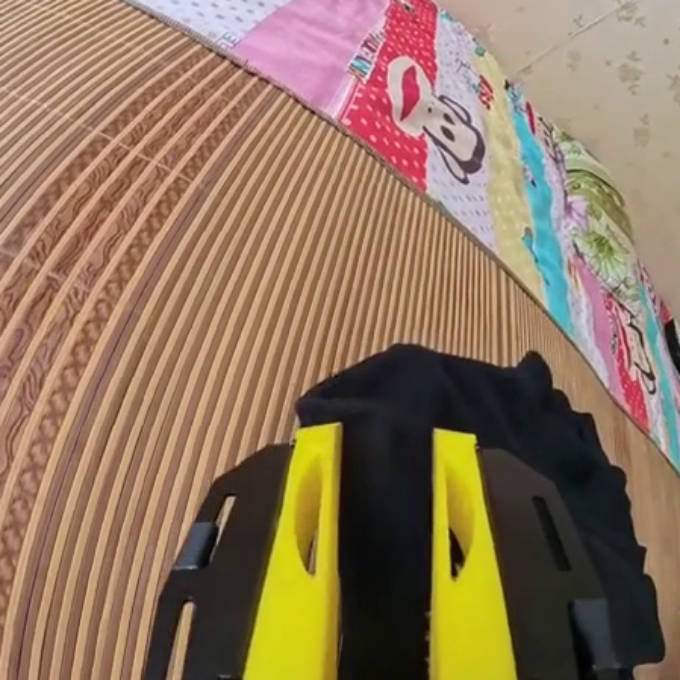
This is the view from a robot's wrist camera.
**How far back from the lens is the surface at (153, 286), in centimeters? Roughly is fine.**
21 centimeters.

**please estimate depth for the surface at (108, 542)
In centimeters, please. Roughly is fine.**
15 centimeters.

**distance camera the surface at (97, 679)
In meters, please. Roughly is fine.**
0.12 meters.

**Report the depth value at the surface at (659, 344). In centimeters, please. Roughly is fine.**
110 centimeters.

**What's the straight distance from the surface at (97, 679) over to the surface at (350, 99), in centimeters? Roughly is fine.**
50 centimeters.

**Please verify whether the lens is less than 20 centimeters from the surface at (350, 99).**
No.

